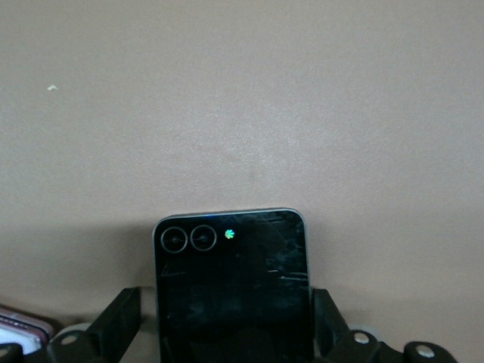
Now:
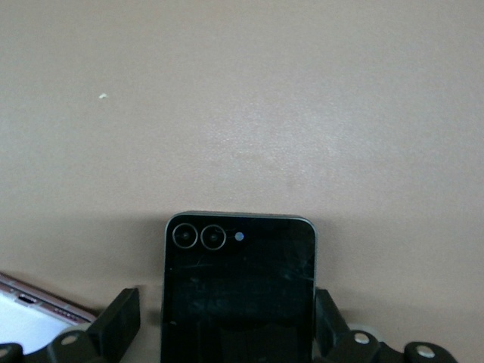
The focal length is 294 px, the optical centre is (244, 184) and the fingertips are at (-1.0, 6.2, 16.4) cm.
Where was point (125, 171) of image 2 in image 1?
[79, 166]
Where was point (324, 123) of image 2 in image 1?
[283, 114]
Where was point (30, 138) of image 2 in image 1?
out of view
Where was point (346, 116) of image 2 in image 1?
[304, 107]
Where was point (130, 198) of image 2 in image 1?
[85, 195]
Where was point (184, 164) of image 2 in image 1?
[143, 157]
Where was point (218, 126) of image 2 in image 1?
[178, 118]
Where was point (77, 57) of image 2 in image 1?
[20, 46]
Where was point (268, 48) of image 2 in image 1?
[226, 41]
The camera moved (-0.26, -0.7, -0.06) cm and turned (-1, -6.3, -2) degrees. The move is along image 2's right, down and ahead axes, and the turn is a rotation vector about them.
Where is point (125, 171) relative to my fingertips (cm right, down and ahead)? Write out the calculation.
Same point in image 1: (79, 166)
Lens distortion: small
With the camera's turn undone = (79, 166) rotated by (1, 6.3, 2) degrees = (120, 157)
Shift in y = 157 - 171 = -14 px
Pixels from centre = 157 - 184 = -27 px
Depth = (focal length · move down - pixels from centre · move ahead) / shift = (294 · (-0.7) - (-27) · (-0.06)) / (-14) = (-205.8 - 1.62) / (-14) = -207.42 / (-14) = 14.8 cm
Right of the camera = (x - centre x) · depth / focal length = (125 - 244) · 14.8 / 294 = -6.0 cm
Down from the camera = (y - centre y) · depth / focal length = (171 - 184) · 14.8 / 294 = -0.7 cm
From the fingertips = (right, down, depth) - fingertips = (-6.0, -0.7, 14.8) - (-1.0, 6.2, 16.4) = (-5.0, -6.9, -1.6) cm
Between the fingers? no
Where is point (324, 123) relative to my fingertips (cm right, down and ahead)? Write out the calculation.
Same point in image 1: (283, 114)
Lens distortion: small
With the camera's turn undone = (283, 114) rotated by (1, 6.3, 2) degrees = (319, 109)
Shift in y = 109 - 123 = -14 px
Pixels from centre = 109 - 184 = -75 px
Depth = (focal length · move down - pixels from centre · move ahead) / shift = (294 · (-0.7) - (-75) · (-0.06)) / (-14) = (-205.8 - 4.5) / (-14) = -210.3 / (-14) = 15.0 cm
Right of the camera = (x - centre x) · depth / focal length = (324 - 244) · 15.0 / 294 = 4.1 cm
Down from the camera = (y - centre y) · depth / focal length = (123 - 184) · 15.0 / 294 = -3.1 cm
From the fingertips = (right, down, depth) - fingertips = (4.1, -3.1, 15.0) - (-1.0, 6.2, 16.4) = (5.1, -9.3, -1.4) cm
Between the fingers? no
